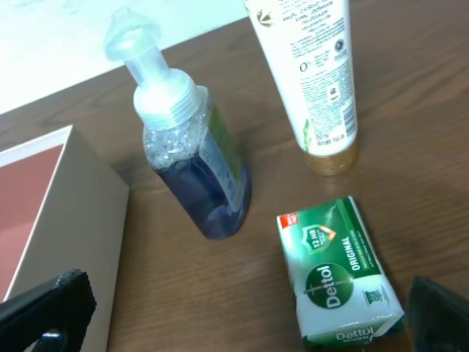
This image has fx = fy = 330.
Q: Estimate the camera-relative 3D coordinates of the white tube. Units: cm. Axes: x right, y down, z forward.
A: (3.3, -8.6, 18.3)
Q: Relative to the camera, what is the 3D location of the small green packet? Give three values in cm along the axes x right, y down, z forward.
A: (5.8, 7.1, 18.0)
